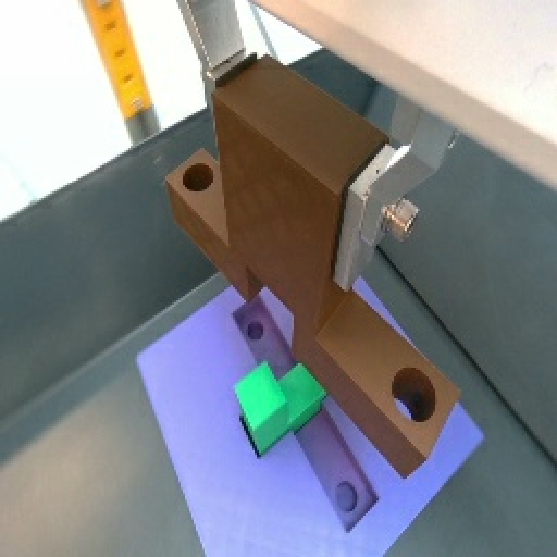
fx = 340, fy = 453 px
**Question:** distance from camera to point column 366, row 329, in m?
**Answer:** 0.161 meters

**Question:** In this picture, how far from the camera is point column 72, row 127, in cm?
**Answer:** 39.9 centimeters

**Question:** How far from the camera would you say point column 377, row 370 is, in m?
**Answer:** 0.151 meters

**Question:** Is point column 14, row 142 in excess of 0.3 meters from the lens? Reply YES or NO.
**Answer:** YES

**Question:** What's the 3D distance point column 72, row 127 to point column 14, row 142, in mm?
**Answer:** 71 millimeters

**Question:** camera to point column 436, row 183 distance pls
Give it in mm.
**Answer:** 387 millimeters

